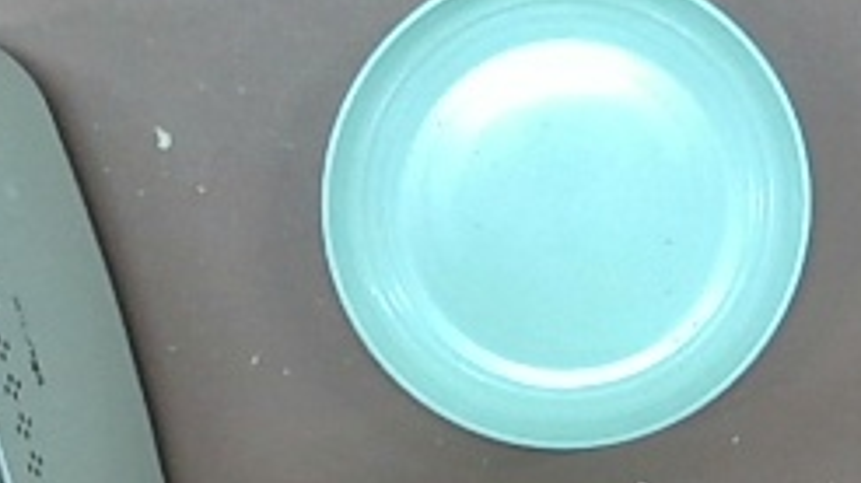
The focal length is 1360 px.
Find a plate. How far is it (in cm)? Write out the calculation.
Location: (565, 180)
Opposite edges: (323, 203), (810, 203)
Apparent size = 810 - 323 = 487 px
Physical size: about 19.8 cm
Depth = focal length * physical size / apparent size = 1360 * 19.8 / 487 = 55.3 cm
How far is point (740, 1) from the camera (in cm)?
55.9
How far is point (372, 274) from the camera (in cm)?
56.3
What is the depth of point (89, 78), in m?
0.563
